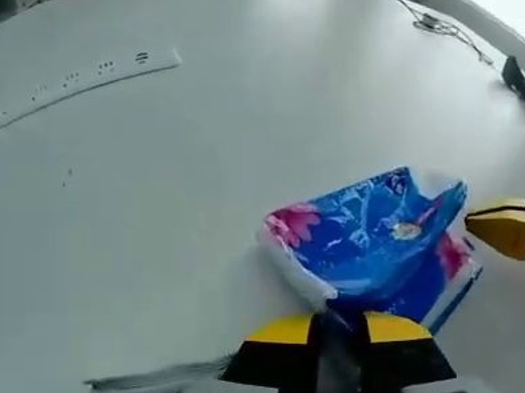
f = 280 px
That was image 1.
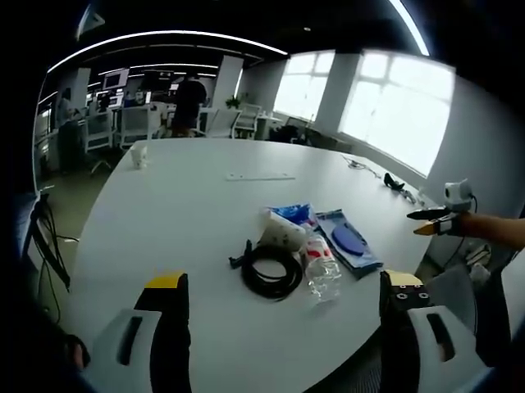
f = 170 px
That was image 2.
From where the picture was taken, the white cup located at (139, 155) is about 18 in away.
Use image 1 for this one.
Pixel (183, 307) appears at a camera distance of 5 in.
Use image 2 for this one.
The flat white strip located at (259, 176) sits 26 in from the camera.
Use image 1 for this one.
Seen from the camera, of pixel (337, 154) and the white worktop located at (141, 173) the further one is pixel (337, 154).
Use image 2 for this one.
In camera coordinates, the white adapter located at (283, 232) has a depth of 12 in.
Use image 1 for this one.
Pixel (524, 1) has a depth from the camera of 36 in.
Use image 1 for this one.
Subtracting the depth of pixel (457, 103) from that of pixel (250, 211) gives -6 in.
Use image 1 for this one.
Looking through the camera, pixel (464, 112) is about 12 in away.
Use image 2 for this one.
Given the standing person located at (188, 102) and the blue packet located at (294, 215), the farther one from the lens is the standing person.
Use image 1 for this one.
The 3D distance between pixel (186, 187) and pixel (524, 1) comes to 89 in.
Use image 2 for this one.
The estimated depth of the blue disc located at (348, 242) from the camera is 16 in.
